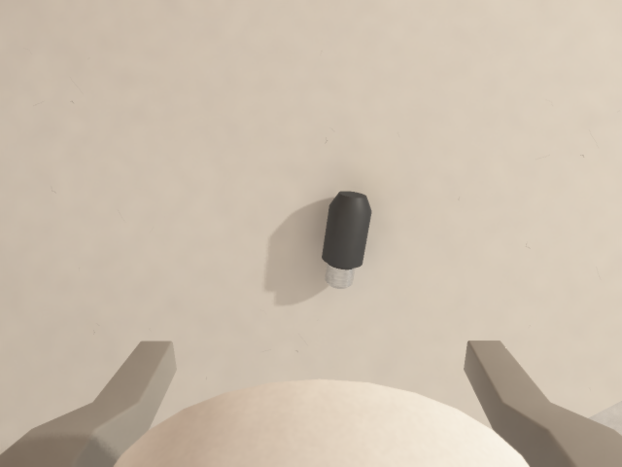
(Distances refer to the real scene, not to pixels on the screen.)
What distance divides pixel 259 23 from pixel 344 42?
1.60 inches

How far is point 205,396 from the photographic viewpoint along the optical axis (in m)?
0.269

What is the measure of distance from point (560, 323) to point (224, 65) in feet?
0.725

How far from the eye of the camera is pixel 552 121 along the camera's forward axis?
20.5 centimetres

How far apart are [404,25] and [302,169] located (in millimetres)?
82

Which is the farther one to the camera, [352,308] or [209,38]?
[352,308]

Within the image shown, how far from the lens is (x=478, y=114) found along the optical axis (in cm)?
20.7

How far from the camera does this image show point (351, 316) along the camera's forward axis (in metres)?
0.245

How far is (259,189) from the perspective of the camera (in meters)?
0.228

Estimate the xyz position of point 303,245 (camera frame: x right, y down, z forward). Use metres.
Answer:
(-0.004, 0.007, 0.235)

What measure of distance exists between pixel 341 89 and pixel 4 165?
0.612 feet

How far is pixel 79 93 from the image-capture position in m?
0.221

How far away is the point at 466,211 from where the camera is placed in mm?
221

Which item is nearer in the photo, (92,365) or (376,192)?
(376,192)

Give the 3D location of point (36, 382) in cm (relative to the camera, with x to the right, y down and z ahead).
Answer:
(-17.6, 9.5, 27.8)

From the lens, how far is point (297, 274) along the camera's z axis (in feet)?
0.787

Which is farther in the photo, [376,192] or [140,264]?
[140,264]
